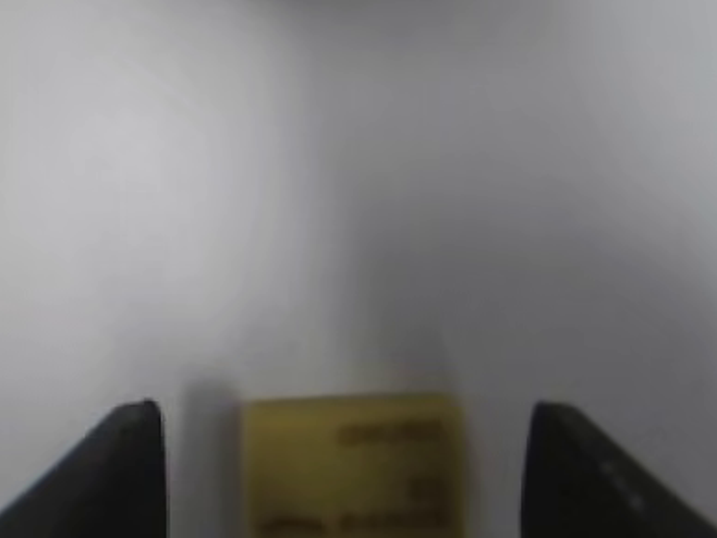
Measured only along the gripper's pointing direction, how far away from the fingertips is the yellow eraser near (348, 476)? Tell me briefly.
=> Approximately 1.6 centimeters.
